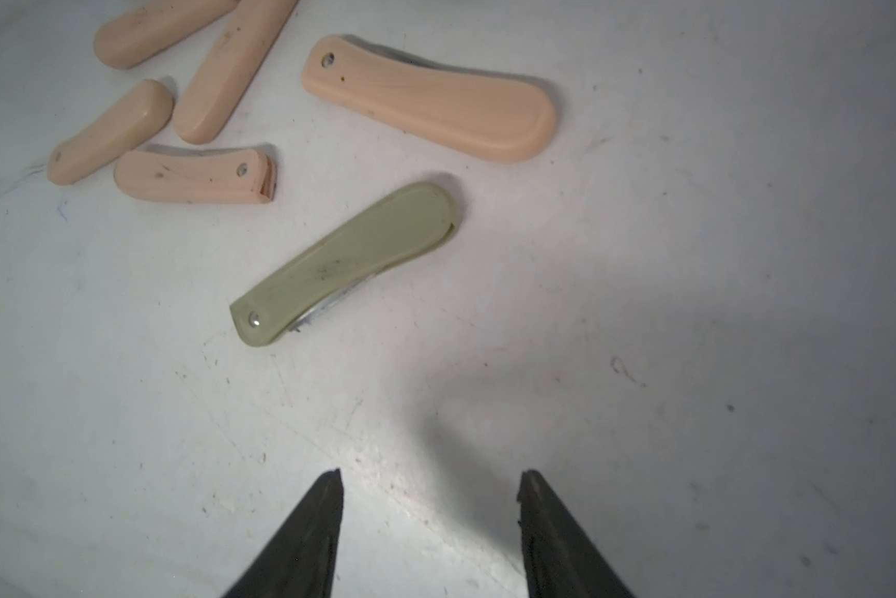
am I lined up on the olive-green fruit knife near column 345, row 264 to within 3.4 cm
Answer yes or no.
No
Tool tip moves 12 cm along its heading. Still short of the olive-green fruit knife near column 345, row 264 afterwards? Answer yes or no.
No
